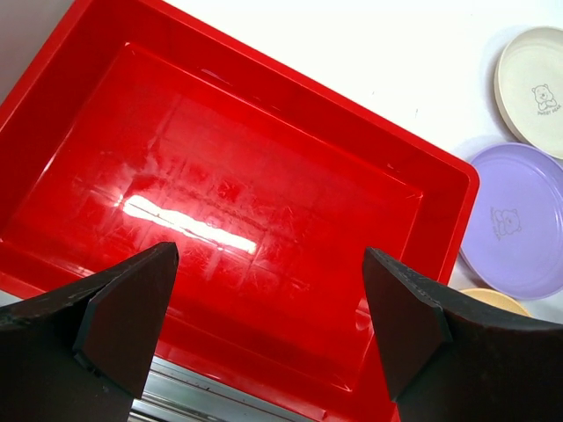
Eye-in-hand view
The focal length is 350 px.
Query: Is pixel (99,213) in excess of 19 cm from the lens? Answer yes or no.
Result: yes
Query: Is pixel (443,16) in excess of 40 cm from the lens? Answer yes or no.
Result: yes
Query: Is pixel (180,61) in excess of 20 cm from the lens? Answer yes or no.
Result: yes
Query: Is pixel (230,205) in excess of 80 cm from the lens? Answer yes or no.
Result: no
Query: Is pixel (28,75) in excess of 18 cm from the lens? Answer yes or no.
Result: yes
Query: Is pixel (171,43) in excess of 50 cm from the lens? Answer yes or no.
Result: no
